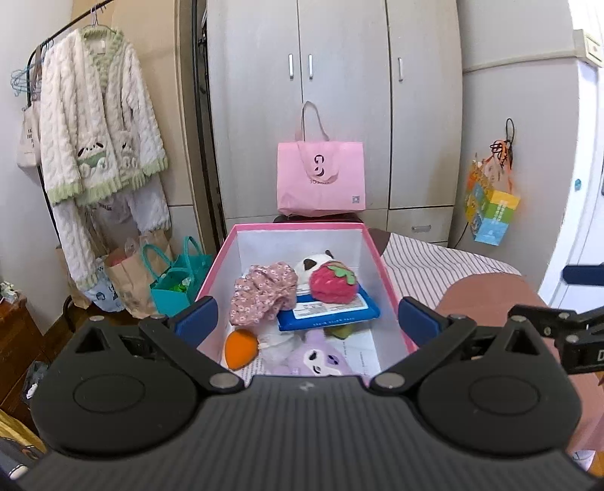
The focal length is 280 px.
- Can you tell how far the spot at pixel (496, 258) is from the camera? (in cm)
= 87.9
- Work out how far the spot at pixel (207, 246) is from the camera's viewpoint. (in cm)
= 135.3
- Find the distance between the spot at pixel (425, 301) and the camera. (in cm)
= 42.0
